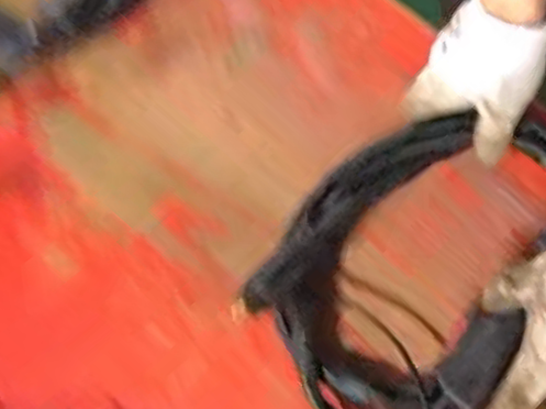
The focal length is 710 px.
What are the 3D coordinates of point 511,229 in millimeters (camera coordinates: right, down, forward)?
(198, 21, 575)

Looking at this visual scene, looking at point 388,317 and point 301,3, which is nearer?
point 388,317

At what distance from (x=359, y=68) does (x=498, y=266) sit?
211 millimetres

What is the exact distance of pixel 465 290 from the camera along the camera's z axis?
578 millimetres

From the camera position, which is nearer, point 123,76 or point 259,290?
point 259,290

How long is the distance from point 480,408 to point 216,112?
33.5cm

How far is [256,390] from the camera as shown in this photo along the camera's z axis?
60.4 centimetres

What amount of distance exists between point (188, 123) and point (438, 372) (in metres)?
0.305

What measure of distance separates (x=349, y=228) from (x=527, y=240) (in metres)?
0.148

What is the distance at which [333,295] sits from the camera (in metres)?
0.593

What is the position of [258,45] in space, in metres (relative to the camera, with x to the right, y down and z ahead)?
(-0.012, -0.149, 0.668)

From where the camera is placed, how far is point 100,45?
0.688m

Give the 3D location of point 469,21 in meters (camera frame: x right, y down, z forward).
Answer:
(0.146, -0.136, 0.505)

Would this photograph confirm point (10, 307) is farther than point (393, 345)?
Yes

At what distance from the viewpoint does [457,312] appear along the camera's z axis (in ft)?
1.892

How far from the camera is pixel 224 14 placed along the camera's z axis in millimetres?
676

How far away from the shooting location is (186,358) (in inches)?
24.01

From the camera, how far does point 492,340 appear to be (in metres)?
0.536

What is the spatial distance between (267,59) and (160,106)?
0.344 feet

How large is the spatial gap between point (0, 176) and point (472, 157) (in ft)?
1.364

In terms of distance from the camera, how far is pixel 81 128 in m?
0.675
